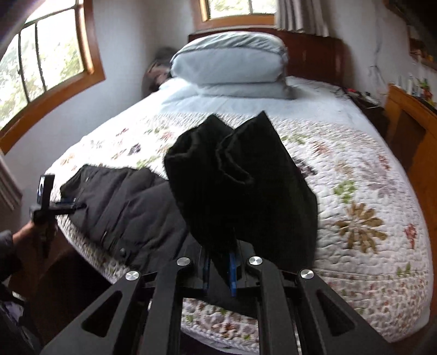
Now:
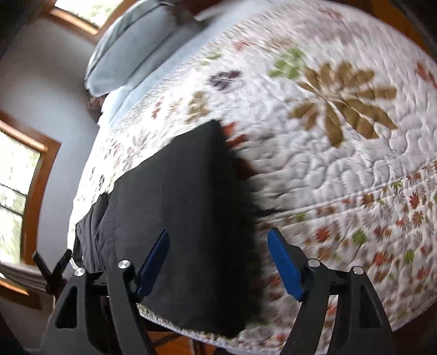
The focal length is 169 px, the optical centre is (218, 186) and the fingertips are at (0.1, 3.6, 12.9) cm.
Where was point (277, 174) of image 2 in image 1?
[319, 249]
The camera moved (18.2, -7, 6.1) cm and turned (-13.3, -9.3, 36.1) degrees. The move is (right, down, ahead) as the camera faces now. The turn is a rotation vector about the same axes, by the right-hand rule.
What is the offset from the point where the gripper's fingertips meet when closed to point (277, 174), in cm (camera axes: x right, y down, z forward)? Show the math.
Same point in image 1: (319, 249)
Lens distortion: too large to triangulate
Estimated depth ~ 16.7 cm
Right of the camera ~ 6.1 cm
Down from the camera ~ -1.2 cm
Offset = (right, down, depth) - fingertips = (6.1, -1.2, 16.7) - (0.1, 3.6, 12.9) = (6.0, -4.8, 3.8) cm
Would the fingertips close on that exact spot? no
